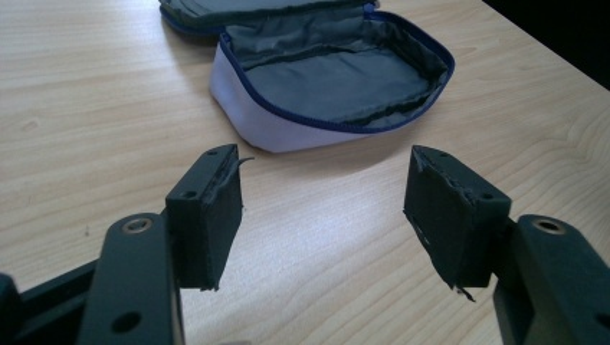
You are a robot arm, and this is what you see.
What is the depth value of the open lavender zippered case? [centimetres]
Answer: 27.5 centimetres
